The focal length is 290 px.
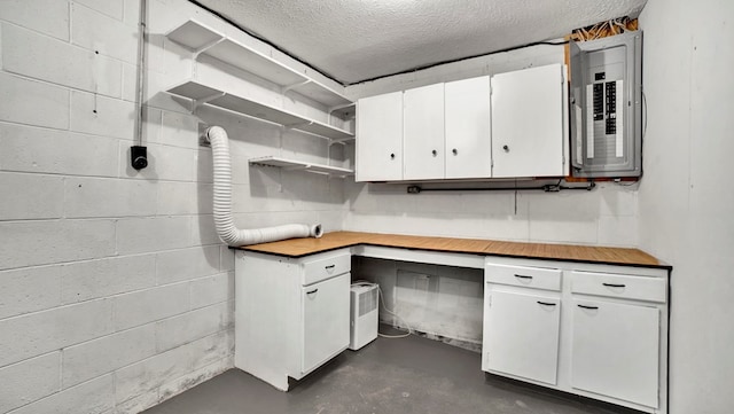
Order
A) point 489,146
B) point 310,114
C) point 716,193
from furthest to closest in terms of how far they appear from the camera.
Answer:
1. point 310,114
2. point 489,146
3. point 716,193

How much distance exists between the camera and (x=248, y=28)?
2.38 m

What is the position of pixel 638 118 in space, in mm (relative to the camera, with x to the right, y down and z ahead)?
(1927, -627, 2086)

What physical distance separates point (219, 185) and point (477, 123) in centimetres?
202

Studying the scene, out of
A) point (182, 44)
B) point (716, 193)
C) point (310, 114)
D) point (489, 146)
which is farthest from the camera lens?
point (310, 114)

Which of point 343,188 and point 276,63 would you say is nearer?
point 276,63

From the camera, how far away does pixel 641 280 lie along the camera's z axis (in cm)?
168

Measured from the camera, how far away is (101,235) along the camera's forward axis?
5.26ft

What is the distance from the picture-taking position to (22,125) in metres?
1.36

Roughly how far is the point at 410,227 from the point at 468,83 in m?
1.47

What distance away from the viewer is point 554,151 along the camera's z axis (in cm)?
215

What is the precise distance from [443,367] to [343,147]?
8.23ft

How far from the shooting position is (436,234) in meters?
2.96

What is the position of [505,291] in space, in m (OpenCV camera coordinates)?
(0.95, 0.58, 2.01)

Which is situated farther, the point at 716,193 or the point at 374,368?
the point at 374,368

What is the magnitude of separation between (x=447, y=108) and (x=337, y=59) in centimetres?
121

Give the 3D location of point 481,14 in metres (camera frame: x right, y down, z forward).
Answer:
(0.84, -1.41, 2.16)

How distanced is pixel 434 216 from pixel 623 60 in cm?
187

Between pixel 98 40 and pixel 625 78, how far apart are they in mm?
3383

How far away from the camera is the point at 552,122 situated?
2154mm

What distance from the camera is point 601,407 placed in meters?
1.86

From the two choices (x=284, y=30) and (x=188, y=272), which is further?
(x=284, y=30)

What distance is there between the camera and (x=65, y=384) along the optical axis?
1.47m
